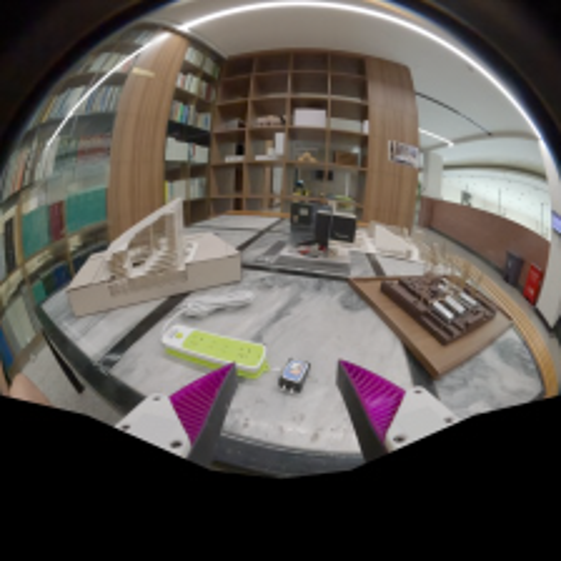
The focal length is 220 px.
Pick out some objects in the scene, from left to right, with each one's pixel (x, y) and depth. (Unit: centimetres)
- white architectural model: [151, 261], 51.9 cm
- green white power strip: [191, 344], 35.6 cm
- white coiled cable: [201, 306], 47.7 cm
- white box: [301, 116], 239.1 cm
- black box: [329, 224], 79.2 cm
- white box: [339, 123], 460.8 cm
- brown wooden board: [439, 359], 34.9 cm
- dark brown architectural model: [449, 311], 46.2 cm

